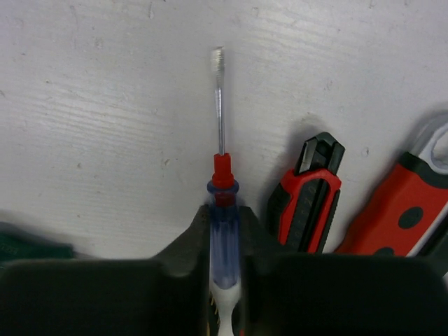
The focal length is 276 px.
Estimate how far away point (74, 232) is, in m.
0.152
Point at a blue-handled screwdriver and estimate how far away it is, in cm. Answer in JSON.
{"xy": [222, 175], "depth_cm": 13.1}
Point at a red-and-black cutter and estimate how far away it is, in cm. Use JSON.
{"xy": [306, 196], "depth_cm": 13.0}
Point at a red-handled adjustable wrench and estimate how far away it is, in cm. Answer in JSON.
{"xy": [399, 210], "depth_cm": 13.8}
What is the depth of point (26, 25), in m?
0.108
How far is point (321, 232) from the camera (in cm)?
14.2
